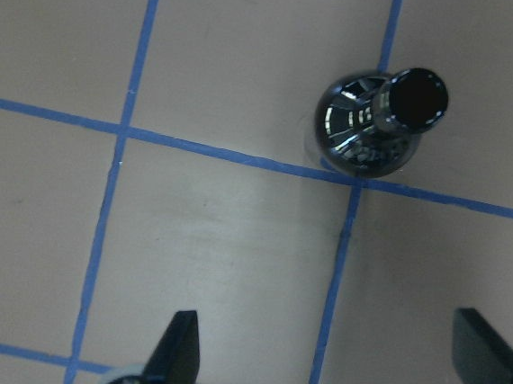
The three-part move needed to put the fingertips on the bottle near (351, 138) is 1.0 inches right, 2.6 inches up and 3.9 inches forward.
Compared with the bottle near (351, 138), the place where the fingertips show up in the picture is lower.
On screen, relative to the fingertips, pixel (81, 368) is lower.
